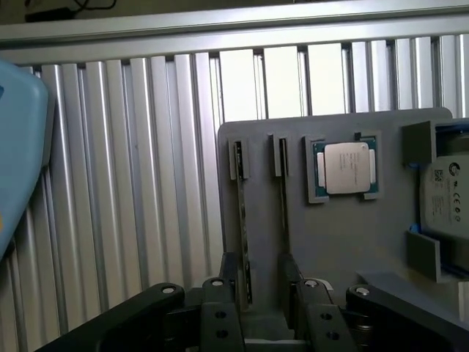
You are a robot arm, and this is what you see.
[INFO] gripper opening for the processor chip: 3.7 centimeters
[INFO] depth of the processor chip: 24.0 centimeters
